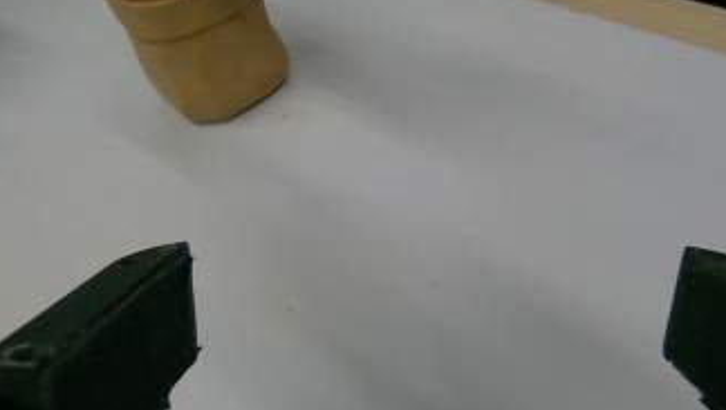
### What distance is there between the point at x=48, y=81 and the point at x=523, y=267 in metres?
About 0.332 metres.

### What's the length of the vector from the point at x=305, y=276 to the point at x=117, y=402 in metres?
About 0.157 metres.

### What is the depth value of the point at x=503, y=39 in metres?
About 0.323 metres.

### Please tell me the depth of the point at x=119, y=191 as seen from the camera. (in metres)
About 0.270 metres.

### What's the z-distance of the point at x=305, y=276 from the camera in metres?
About 0.224 metres.

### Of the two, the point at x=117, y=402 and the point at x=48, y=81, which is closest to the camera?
The point at x=117, y=402.

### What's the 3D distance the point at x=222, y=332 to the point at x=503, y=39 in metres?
About 0.252 metres.

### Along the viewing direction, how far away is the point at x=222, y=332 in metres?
About 0.211 metres.

